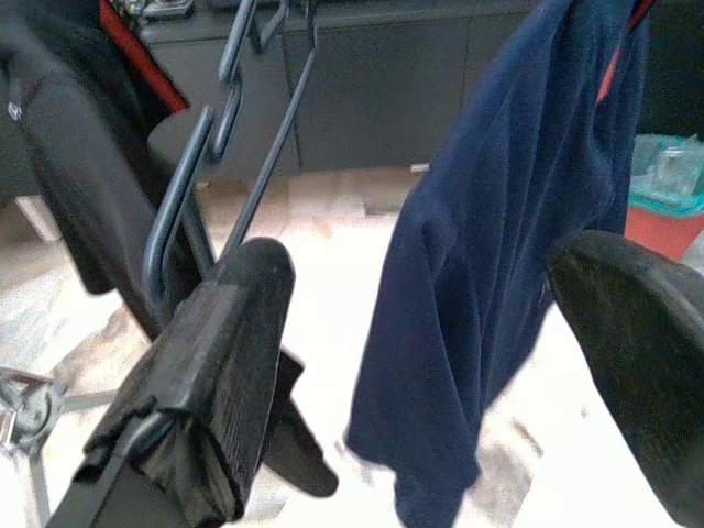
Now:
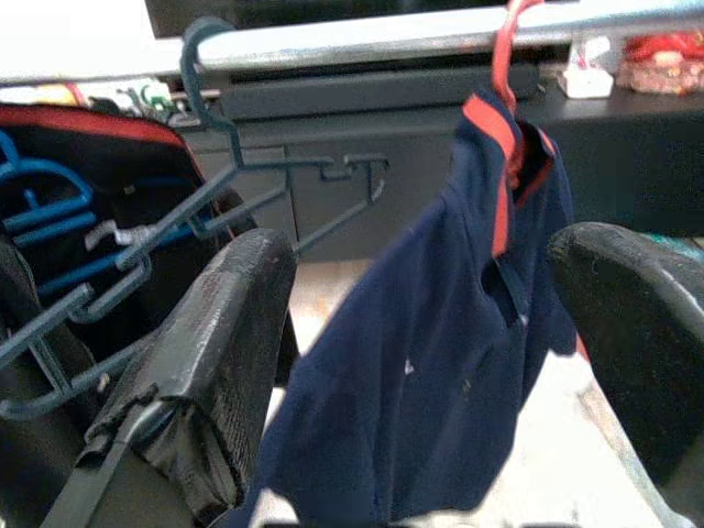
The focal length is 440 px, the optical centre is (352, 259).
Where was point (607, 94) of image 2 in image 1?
out of view
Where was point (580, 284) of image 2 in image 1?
on the gripper
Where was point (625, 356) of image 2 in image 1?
on the gripper
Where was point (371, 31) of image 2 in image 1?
out of view
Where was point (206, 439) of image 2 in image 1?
on the gripper
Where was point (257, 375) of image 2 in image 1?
on the gripper
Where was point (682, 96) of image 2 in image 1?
out of view
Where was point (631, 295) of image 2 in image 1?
on the gripper
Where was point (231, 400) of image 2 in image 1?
on the gripper
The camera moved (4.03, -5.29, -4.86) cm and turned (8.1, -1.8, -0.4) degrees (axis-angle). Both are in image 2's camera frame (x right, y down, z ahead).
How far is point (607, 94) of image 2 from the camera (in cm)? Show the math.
In image 1: out of view, so can't triangulate
Depth ≈ 104.4 cm
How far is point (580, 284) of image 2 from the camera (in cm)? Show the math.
In image 1: it moves with the camera, so can't triangulate
Depth ≈ 8.9 cm
